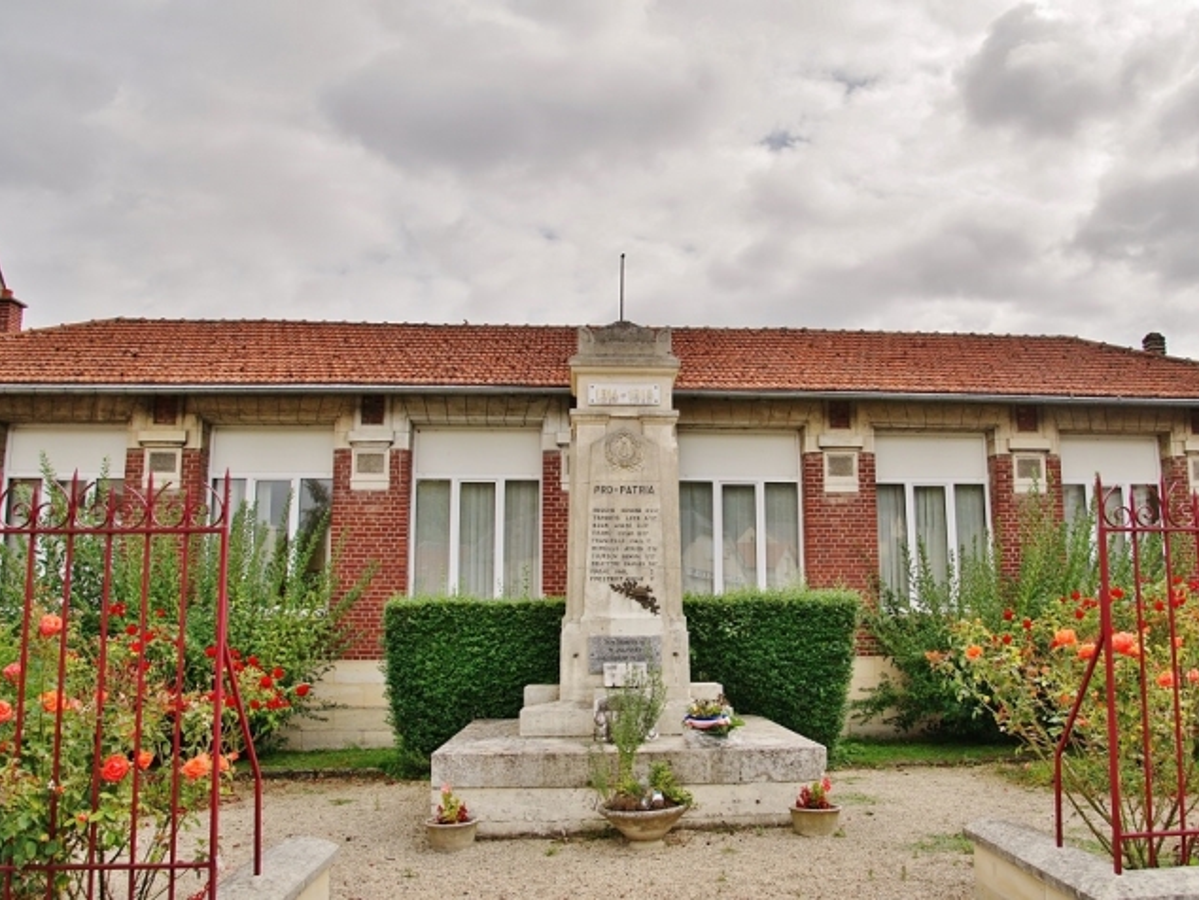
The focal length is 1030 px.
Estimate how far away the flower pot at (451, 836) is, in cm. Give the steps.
Opposite edges: (425, 835), (476, 832)
Real span ≈ 34.6 cm
Apparent span = √((476 − 425)² + (835 − 832)²) = 51 px
Depth = focal length × real span ÷ apparent span = 1030 × 34.6 ÷ 51 = 698.8 cm
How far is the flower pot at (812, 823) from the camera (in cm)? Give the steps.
Opposite edges: (791, 822), (838, 821)
Real span ≈ 33.3 cm
Apparent span = √((838 − 791)² + (822 − 821)²) = 47 px
Depth = focal length × real span ÷ apparent span = 1030 × 33.3 ÷ 47 = 729.8 cm
